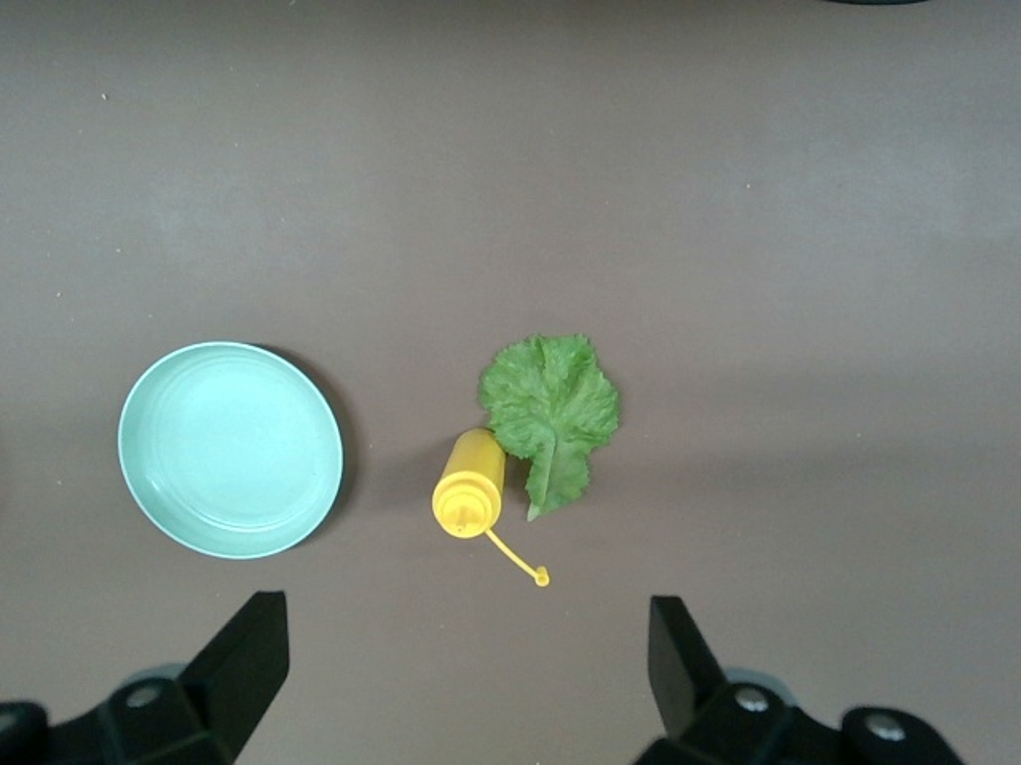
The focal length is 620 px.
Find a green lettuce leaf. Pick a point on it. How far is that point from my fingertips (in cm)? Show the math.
Where the fingertips would meet: at (473, 609), depth ≈ 16.4 cm
Green lettuce leaf: at (551, 402), depth ≈ 53.9 cm
Ahead = object depth − fingertip depth = 53.9 − 16.4 = 37.5 cm
Right of the fingertips ≈ 4.3 cm
Down from the fingertips ≈ -4.5 cm
Straight-line distance = √(ahead² + right² + down²) = √(37.5² + 4.3² + (-4.5)²) = 38.0 cm
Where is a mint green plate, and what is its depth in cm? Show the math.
Pixel: (228, 437)
Edge pixels: (118, 451), (342, 451)
Size in pixels = 342 − 118 = 224 px
Physical size ≈ 19.8 cm
Distance = focal length × physical size ÷ size in pixels = 620 × 19.8 ÷ 224 = 54.8 cm
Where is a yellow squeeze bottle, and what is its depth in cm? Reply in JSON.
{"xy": [469, 490], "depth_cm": 41.5}
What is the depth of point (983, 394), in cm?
54.6
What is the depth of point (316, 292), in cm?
53.9
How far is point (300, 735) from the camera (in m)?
0.62
